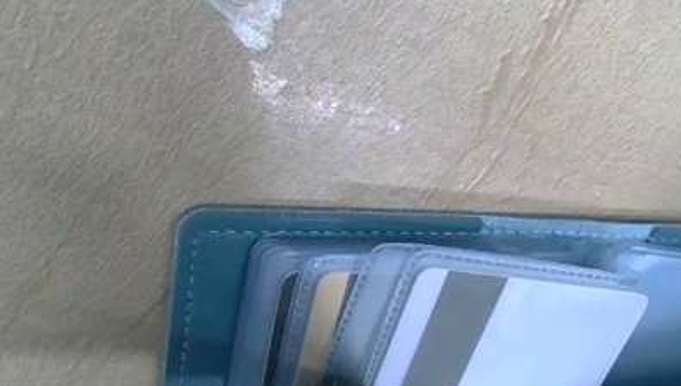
Input: the depth at pixel (x=174, y=307)?
Output: Maybe 5.4 in.
Input: Tell me how far into the scene pixel (x=93, y=329) sits, measured from the camera.
Output: 5.3 in or so.
Input: Depth estimate for pixel (x=261, y=26), please.
Output: 4.5 in, roughly.
